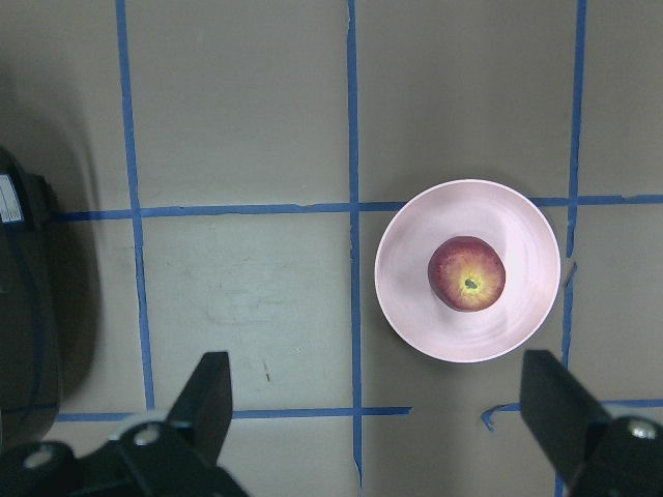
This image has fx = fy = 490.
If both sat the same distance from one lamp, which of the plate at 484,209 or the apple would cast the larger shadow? The plate
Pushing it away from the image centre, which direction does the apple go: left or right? Right
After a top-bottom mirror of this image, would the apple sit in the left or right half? Right
